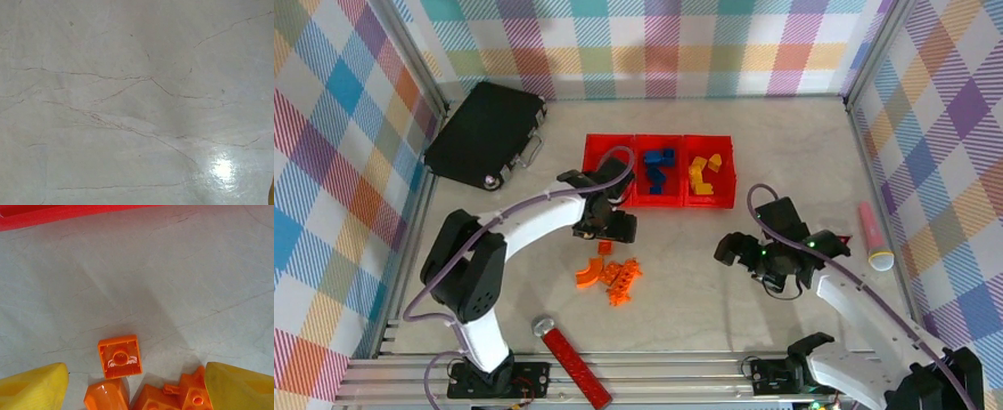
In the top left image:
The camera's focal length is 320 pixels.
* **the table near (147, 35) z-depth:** 17 cm
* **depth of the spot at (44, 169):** 24 cm
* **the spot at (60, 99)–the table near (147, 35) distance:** 8 cm
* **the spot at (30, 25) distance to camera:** 20 cm
